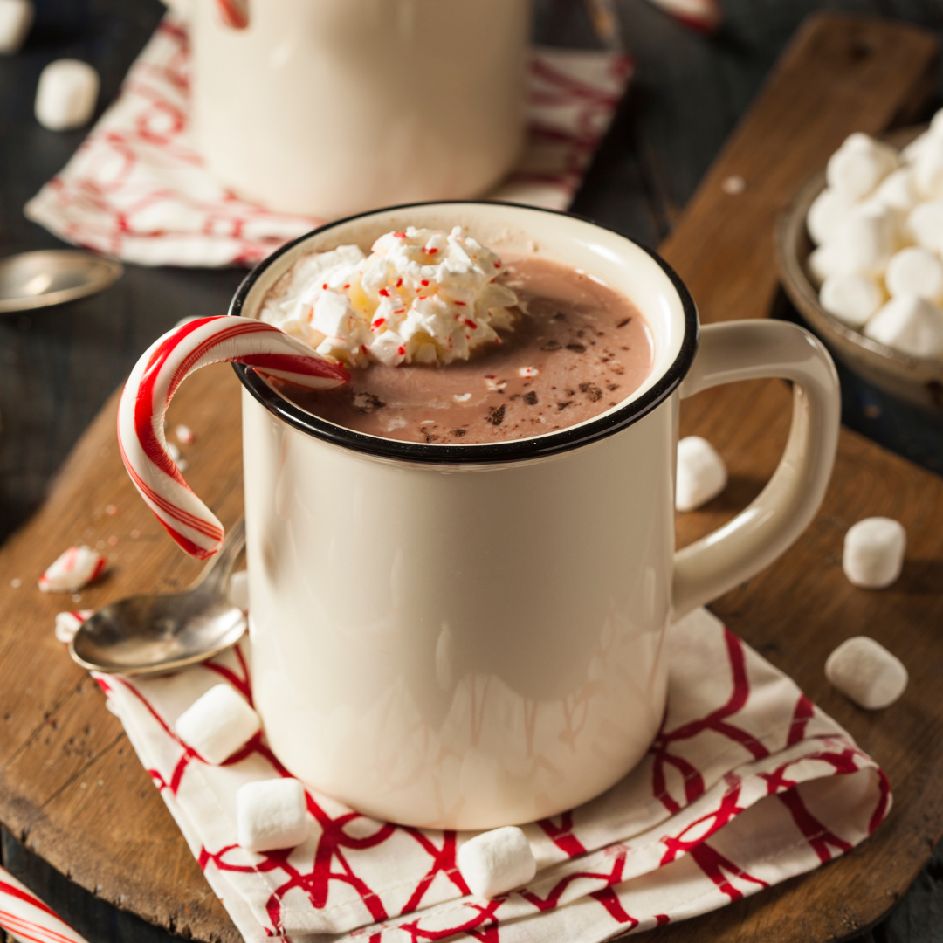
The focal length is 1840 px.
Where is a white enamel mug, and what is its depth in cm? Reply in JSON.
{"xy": [499, 556], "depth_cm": 33.0}
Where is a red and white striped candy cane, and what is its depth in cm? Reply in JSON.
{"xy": [165, 385], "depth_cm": 31.7}
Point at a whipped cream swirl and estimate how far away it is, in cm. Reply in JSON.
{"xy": [396, 299], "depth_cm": 33.8}
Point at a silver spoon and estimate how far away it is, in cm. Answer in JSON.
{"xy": [165, 624], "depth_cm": 40.7}
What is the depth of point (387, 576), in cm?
33.4
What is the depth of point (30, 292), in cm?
55.7
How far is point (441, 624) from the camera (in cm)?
33.8
